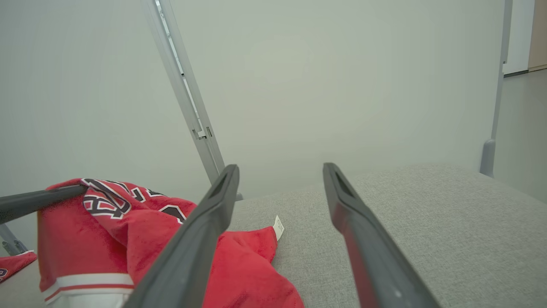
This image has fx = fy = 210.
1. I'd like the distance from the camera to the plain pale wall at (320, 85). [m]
~0.67 m
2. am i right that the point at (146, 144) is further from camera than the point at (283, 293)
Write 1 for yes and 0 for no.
1
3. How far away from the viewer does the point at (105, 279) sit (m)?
~0.19 m
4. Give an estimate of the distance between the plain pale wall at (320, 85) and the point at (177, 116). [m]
~0.49 m
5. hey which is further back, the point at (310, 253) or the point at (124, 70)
the point at (124, 70)
